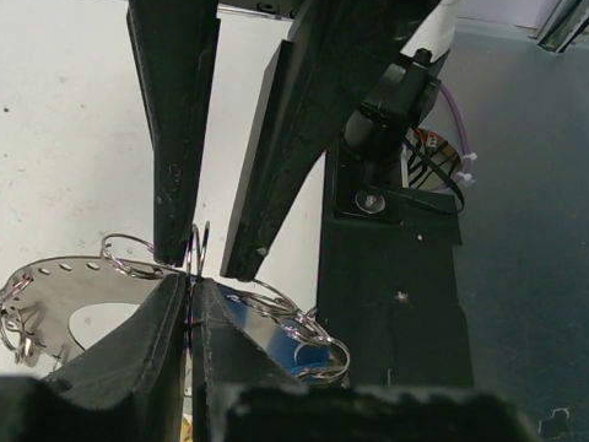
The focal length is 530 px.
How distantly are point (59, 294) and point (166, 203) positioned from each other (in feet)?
0.268

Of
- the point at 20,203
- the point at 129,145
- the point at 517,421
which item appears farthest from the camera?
the point at 129,145

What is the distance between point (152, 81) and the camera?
11.0 cm

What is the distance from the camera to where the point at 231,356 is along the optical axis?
87mm

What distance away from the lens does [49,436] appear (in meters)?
0.038

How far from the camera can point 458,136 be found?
25.50 inches

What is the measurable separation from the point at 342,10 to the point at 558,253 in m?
0.531

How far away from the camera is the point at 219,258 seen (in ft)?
1.618

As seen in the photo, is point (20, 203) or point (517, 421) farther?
point (20, 203)

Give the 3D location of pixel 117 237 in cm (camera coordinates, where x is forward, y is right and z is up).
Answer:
(48.8, -16.9, -1.6)

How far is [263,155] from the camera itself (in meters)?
0.131

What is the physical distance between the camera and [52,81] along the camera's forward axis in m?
0.599

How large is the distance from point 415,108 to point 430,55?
1.97 inches

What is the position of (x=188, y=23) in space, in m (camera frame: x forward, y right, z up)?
(0.103, -0.021, 0.039)

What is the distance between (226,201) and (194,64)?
42.8 cm

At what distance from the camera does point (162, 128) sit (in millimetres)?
116

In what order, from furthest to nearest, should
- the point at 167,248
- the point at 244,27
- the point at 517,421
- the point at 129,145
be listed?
the point at 244,27
the point at 129,145
the point at 167,248
the point at 517,421

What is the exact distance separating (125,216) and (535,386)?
0.391m

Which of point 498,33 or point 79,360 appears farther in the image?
point 498,33

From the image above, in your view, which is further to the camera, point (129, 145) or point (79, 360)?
point (129, 145)

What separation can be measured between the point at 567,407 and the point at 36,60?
0.659 m

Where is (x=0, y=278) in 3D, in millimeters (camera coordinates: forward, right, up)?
(440, -263, -51)

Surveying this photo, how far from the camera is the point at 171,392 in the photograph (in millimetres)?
96
